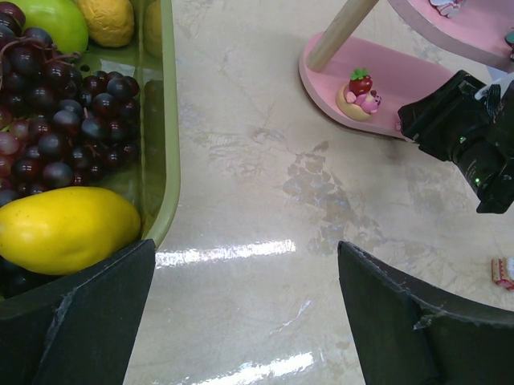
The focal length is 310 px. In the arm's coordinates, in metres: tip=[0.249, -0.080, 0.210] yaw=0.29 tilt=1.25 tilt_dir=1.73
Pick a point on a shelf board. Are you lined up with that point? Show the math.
Shelf board: pixel (474, 35)
Spot straight below the gripper: (183, 287)
Offset right in the picture ~ 0.259 m
Offset up in the picture ~ 0.253 m
Picture right, in the arm's axes = (cos(yaw), sin(yaw)) = (cos(0.29), sin(0.29)) = (0.958, 0.286)
Picture up, in the arm's axes = (-sin(yaw), cos(yaw)) = (-0.286, 0.958)
Move = offset right * picture right + offset up * picture up = 0.259 * (0.958, 0.286) + 0.253 * (-0.286, 0.958) = (0.176, 0.316) m
New position = tip + move = (0.249, -0.080) + (0.176, 0.316) = (0.425, 0.236) m
Distance to move = sqrt(0.176**2 + 0.316**2) = 0.362 m
Lined up (within 0.02 m)? 0.362 >= 0.02, so no
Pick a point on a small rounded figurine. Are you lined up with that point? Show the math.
Small rounded figurine: pixel (357, 100)
Spot straight below the gripper: (183, 287)
Offset right in the picture ~ 0.209 m
Offset up in the picture ~ 0.254 m
Picture right, in the arm's axes = (cos(yaw), sin(yaw)) = (cos(0.29), sin(0.29)) = (0.958, 0.286)
Picture up, in the arm's axes = (-sin(yaw), cos(yaw)) = (-0.286, 0.958)
Move = offset right * picture right + offset up * picture up = 0.209 * (0.958, 0.286) + 0.254 * (-0.286, 0.958) = (0.128, 0.303) m
New position = tip + move = (0.249, -0.080) + (0.128, 0.303) = (0.377, 0.223) m
Distance to move = sqrt(0.128**2 + 0.303**2) = 0.329 m
Lined up (within 0.02 m)? 0.329 >= 0.02, so no
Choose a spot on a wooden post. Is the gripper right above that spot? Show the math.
Wooden post: pixel (347, 20)
Spot straight below the gripper: (183, 287)
Offset right in the picture ~ 0.155 m
Offset up in the picture ~ 0.315 m
Picture right, in the arm's axes = (cos(yaw), sin(yaw)) = (cos(0.29), sin(0.29)) = (0.958, 0.286)
Picture up, in the arm's axes = (-sin(yaw), cos(yaw)) = (-0.286, 0.958)
Move = offset right * picture right + offset up * picture up = 0.155 * (0.958, 0.286) + 0.315 * (-0.286, 0.958) = (0.058, 0.346) m
New position = tip + move = (0.249, -0.080) + (0.058, 0.346) = (0.307, 0.266) m
Distance to move = sqrt(0.058**2 + 0.346**2) = 0.351 m
Lined up (within 0.02 m)? 0.351 >= 0.02, so no
